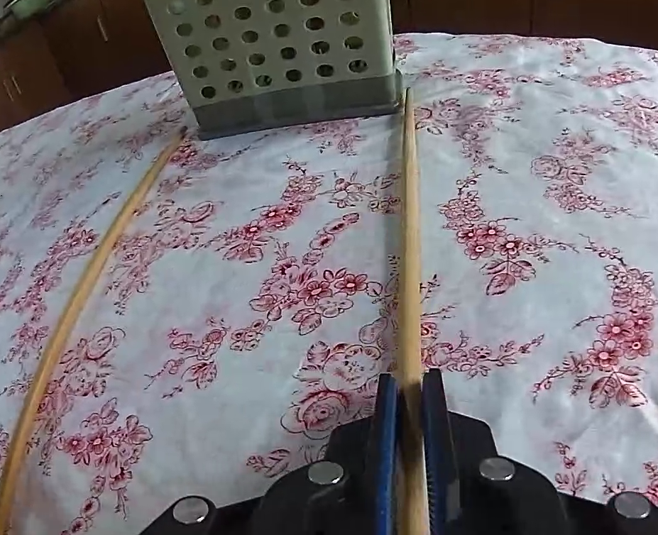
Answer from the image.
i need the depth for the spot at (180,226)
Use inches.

8.1 in

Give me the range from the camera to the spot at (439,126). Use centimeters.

21.5 cm

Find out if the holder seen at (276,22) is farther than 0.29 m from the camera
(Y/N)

N

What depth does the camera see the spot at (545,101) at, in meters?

0.216 m

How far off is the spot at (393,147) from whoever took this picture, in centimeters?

21.0 cm

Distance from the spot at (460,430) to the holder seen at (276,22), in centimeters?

20.3 cm

